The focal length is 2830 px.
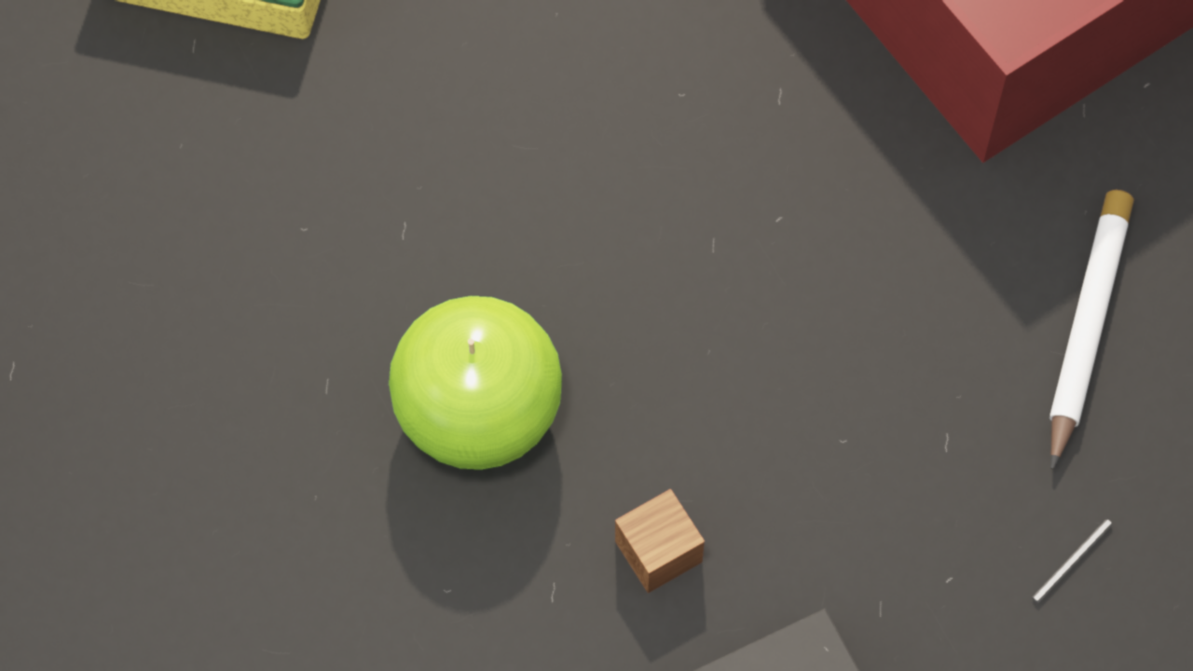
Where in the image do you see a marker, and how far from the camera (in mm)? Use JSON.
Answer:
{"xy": [1089, 320], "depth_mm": 1184}

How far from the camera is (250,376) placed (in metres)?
1.188

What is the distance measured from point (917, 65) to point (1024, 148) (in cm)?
5.9

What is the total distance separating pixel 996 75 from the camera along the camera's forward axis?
116.3cm

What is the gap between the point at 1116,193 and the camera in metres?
1.208

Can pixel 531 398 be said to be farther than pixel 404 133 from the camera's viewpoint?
No

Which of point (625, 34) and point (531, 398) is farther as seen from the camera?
point (625, 34)

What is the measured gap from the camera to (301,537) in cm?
116.0

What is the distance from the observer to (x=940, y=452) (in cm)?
117.3

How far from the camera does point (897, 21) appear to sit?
1.222 m

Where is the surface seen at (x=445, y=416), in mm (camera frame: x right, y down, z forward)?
(-60, 32, 1121)

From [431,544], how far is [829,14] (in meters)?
0.301

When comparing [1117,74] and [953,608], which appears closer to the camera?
[953,608]

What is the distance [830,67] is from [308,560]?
317 mm

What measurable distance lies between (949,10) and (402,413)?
0.280 m

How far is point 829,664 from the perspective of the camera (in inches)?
43.89

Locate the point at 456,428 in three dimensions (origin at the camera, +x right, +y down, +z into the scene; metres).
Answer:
(-0.056, 0.037, 1.122)

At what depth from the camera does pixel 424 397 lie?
3.686 ft
